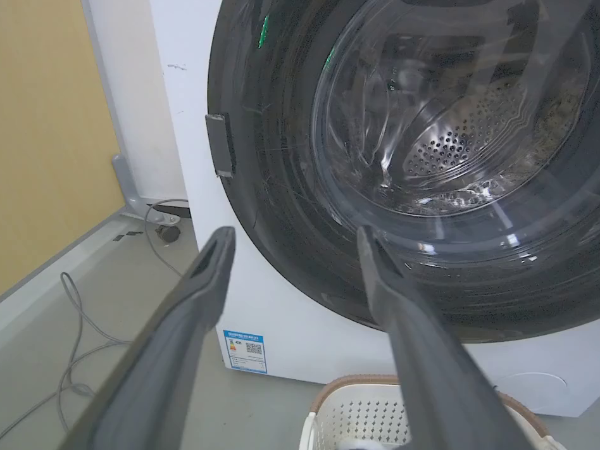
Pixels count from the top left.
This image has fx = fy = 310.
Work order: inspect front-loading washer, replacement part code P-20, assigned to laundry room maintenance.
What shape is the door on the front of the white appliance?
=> Round, like a circle
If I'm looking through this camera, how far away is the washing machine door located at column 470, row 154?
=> 34.4 cm
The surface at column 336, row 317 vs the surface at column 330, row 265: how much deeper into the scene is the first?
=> 7.7 cm
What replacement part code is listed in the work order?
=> The replacement part code is P-20.
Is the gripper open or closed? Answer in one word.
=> Open
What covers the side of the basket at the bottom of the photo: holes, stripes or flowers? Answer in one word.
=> Holes
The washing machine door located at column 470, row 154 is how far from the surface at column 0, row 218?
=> 92.0 cm
